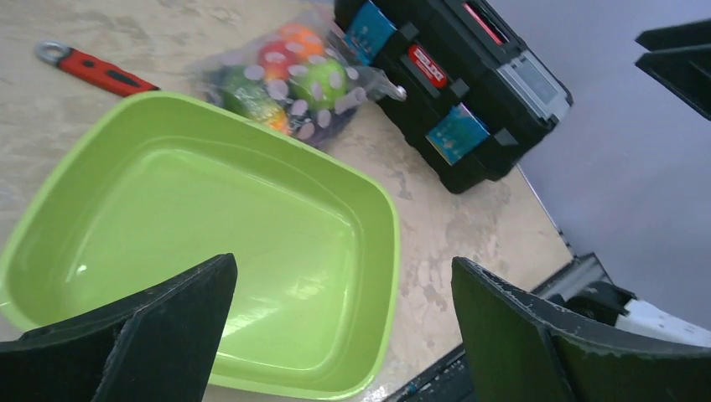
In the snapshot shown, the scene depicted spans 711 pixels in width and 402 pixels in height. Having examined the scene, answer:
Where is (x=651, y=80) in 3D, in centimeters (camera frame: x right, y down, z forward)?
(52.9, -22.1, 64.8)

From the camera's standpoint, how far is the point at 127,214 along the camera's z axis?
40.6 cm

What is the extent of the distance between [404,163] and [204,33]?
15.47 inches

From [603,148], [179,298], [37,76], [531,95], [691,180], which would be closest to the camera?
[179,298]

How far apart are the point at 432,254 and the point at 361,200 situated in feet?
0.542

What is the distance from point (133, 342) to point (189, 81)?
52.1 centimetres

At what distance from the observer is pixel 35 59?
434mm

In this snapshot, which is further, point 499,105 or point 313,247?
point 499,105

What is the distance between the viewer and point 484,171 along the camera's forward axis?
578 millimetres

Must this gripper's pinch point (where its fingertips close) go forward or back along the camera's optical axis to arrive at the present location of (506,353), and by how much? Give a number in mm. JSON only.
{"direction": "back", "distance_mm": 57}

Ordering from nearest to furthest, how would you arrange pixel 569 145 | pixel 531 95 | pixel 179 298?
pixel 179 298 → pixel 531 95 → pixel 569 145

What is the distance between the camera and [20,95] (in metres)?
0.409

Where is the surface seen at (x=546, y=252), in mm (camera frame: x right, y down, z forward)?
(379, 102, 732)

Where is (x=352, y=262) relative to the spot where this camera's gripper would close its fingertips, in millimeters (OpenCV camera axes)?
(-3, 61, 365)

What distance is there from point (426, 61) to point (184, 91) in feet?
1.189

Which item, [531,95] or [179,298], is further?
[531,95]

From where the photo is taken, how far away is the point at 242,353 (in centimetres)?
39.9

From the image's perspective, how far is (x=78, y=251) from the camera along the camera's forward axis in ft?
1.207

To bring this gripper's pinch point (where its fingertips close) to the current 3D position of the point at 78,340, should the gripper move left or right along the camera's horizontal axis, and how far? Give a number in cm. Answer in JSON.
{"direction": "left", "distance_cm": 4.5}

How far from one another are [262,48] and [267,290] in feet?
1.084

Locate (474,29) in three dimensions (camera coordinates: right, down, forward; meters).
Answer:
(0.176, -0.265, 0.550)

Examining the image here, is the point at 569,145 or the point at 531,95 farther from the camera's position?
the point at 569,145

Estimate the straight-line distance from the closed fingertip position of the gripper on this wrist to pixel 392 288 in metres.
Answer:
0.297

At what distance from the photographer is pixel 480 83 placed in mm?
538

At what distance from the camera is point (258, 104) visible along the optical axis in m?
0.468

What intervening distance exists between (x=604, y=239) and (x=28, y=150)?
976 millimetres

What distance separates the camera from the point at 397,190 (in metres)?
0.617
